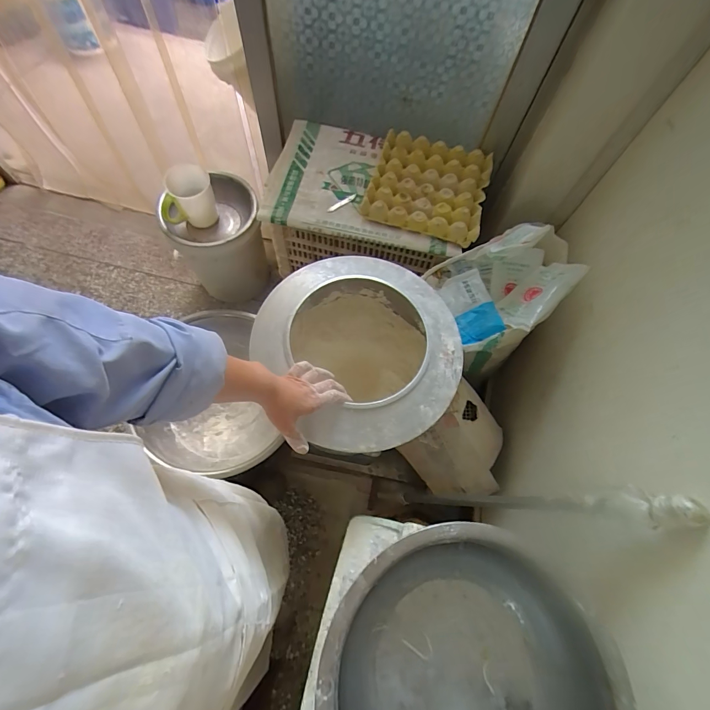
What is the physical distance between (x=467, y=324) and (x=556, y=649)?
0.566 meters

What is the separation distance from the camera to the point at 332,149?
3.381ft

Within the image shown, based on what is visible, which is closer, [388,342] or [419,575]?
[419,575]

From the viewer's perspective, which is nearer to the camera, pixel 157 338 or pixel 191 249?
pixel 157 338

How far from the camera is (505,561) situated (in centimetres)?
47.1

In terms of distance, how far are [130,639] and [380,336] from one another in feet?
2.218

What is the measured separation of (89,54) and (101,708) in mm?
2127

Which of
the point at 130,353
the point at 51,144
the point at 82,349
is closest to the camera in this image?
the point at 82,349

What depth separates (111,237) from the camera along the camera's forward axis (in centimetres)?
154.8

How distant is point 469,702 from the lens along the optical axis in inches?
18.12

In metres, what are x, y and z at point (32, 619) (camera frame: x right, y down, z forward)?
(-0.133, 0.109, 0.150)

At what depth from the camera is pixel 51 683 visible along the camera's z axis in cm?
15.4

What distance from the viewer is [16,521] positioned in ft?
0.515

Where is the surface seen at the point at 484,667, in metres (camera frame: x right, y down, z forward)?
(0.167, 0.405, 0.472)

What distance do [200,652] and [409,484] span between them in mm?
1056

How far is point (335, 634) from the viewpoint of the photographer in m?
0.409

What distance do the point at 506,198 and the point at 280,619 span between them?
1.399 metres

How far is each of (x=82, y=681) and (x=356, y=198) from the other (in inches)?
38.03

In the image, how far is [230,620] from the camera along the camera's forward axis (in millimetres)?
337

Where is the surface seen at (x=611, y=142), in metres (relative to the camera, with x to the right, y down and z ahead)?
(0.563, -0.466, 0.801)

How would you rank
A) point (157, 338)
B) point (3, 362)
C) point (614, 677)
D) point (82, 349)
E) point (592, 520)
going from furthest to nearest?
point (592, 520) > point (614, 677) > point (157, 338) > point (82, 349) > point (3, 362)

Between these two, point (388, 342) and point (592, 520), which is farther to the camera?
point (388, 342)

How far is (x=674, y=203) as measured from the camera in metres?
0.853
